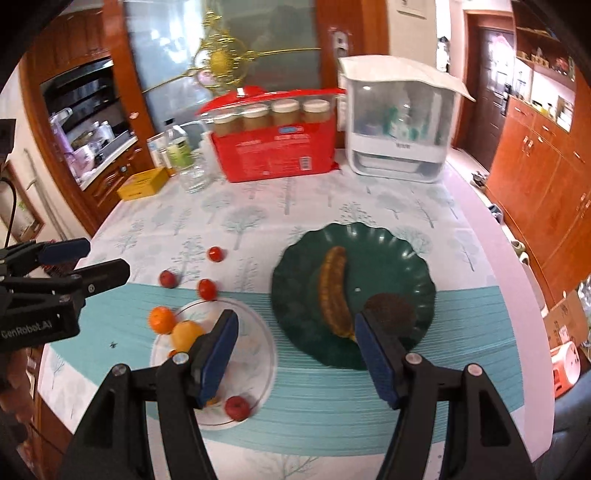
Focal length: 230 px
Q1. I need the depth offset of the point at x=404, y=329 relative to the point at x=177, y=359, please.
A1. Close to 15.8 centimeters.

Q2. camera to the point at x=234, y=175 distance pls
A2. 53.4 centimeters from the camera.

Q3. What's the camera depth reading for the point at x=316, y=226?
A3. Somewhere near 42.1 centimeters.

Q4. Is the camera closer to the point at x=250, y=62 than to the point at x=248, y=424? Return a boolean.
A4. False

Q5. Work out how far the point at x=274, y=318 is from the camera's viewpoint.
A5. Somewhere near 31.1 centimeters.

